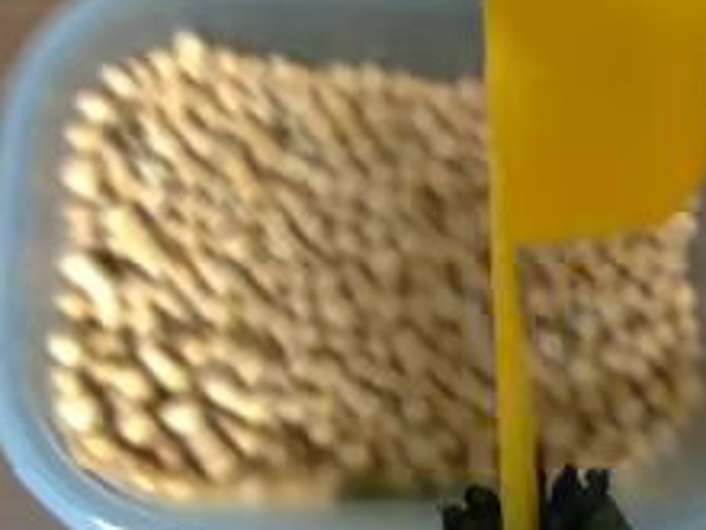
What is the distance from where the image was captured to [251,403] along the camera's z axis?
21.0cm

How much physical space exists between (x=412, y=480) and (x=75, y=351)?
70mm

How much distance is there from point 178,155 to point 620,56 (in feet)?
0.40

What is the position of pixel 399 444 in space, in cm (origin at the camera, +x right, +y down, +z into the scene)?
(1.0, 3.7, 21.6)

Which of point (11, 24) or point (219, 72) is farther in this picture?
point (11, 24)

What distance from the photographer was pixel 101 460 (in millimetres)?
191

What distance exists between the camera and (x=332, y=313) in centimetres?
22.2

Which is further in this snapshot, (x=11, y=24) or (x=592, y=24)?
(x=11, y=24)

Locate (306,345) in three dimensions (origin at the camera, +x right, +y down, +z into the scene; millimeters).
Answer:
(-9, 16, 219)

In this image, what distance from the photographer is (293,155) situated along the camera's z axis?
0.23 meters

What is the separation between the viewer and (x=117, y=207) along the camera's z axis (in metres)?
0.21

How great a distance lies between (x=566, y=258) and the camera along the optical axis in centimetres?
23.4

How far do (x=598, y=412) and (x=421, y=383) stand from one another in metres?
0.04

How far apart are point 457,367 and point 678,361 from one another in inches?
2.04

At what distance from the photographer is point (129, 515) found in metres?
0.19

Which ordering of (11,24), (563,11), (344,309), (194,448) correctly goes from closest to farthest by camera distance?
(563,11)
(194,448)
(344,309)
(11,24)

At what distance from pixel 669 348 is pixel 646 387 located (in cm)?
1.0

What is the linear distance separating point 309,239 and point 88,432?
0.06 metres

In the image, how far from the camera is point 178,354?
20.9 cm

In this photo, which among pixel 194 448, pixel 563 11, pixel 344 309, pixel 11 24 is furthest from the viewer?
pixel 11 24

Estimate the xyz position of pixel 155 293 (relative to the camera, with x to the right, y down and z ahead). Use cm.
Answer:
(-3.7, 0.5, 21.1)

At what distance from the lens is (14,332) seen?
190 millimetres

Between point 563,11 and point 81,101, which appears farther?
point 81,101
